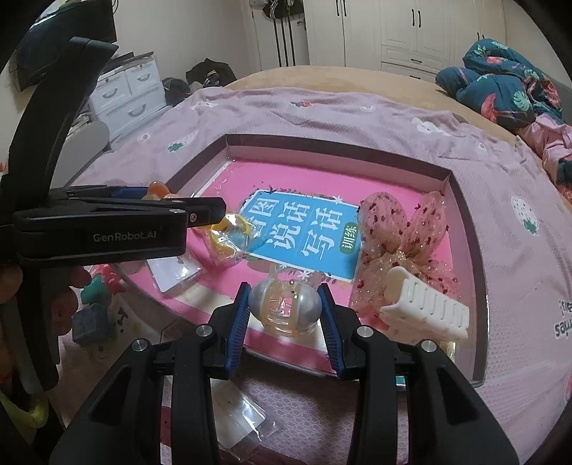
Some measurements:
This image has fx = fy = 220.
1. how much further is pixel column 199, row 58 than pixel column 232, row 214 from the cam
142.8 cm
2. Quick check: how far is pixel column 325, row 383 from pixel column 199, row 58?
264.0 cm
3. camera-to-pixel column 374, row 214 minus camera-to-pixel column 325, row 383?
3.5 cm
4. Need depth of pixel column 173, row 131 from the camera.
40.3 cm
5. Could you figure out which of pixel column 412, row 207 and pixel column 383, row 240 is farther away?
pixel column 412, row 207
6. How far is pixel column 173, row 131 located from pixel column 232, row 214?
35.3 cm
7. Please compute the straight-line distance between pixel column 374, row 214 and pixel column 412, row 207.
9.6 cm
